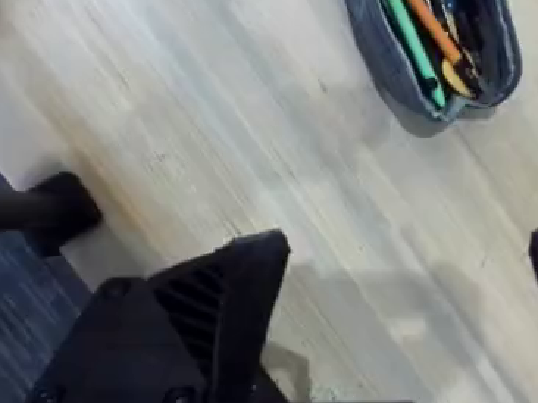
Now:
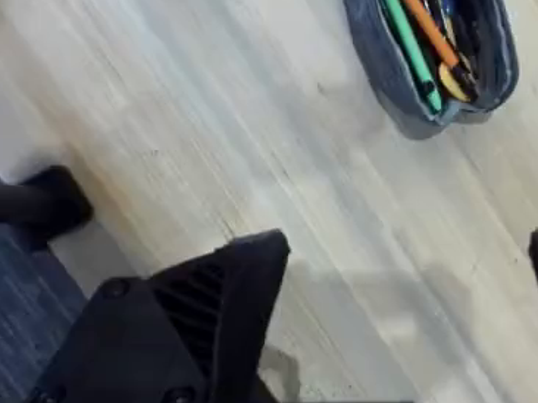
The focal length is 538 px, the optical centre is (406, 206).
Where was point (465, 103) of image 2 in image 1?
[469, 99]
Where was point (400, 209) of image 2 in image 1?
[406, 207]
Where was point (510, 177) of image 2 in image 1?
[517, 172]
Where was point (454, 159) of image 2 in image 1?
[460, 155]
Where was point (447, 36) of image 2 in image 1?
[450, 31]
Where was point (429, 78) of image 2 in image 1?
[432, 75]
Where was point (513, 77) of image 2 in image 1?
[517, 71]
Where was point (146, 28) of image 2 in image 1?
[149, 33]
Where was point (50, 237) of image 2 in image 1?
[62, 242]
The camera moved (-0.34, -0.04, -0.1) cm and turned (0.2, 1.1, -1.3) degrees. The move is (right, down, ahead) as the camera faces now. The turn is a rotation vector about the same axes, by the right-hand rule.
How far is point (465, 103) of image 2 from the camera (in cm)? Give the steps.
In image 1: (469, 99)
Lens distortion: small
With the camera's turn undone = (469, 99) rotated by (-0.2, -1.1, 1.3) degrees = (461, 103)
Disparity in x = 461 - 465 = -4 px, too small to triangulate
Depth ~ 44.1 cm
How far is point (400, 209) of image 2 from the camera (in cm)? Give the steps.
In image 1: (406, 207)
Lens distortion: small
With the camera's turn undone = (406, 207) rotated by (-0.2, -1.1, 1.3) degrees = (396, 209)
Disparity in x = 396 - 400 = -4 px, too small to triangulate
Depth ~ 46.0 cm
